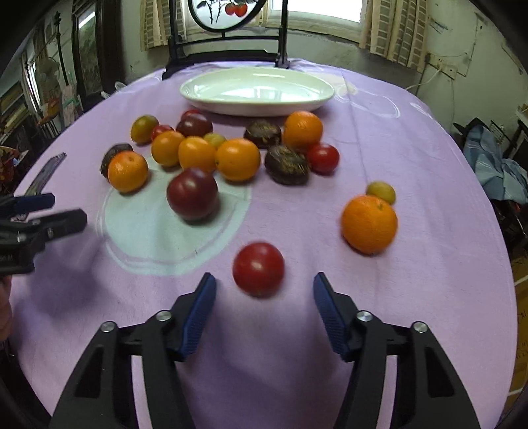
Operator: Turn the image a quarter turn anticlockwise: which of the red tomato at (258, 269) or the small yellow fruit at (381, 192) is then nearer the right-hand edge?
Robot: the red tomato
Operator: A card covers exactly one half of the image, left or right. Which half must it be if the small yellow fruit at (381, 192) is hidden?
Robot: right
Operator: Reading across the image the way English is read, which one comes later, the red tomato at (258, 269) or the small yellow fruit at (381, 192)?
Robot: the small yellow fruit
Operator: Were the photo printed and hung upside down on a wall, which of the small yellow fruit at (381, 192) or the red tomato at (258, 269) would be seen nearer the floor?
Robot: the small yellow fruit
